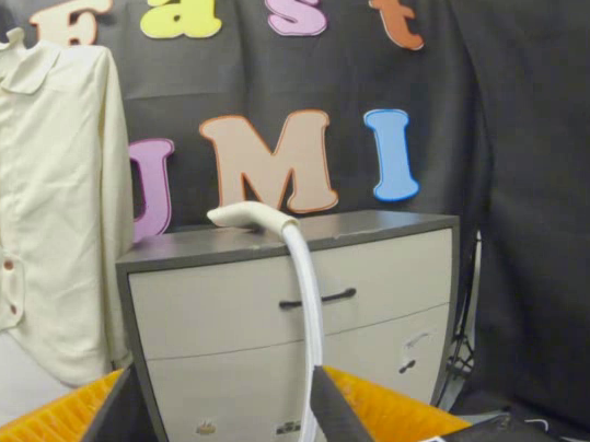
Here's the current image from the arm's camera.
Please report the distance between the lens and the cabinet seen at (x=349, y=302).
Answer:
52.1 centimetres
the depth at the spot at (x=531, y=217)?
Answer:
104.0 centimetres
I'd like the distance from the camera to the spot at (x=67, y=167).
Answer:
43.0 centimetres
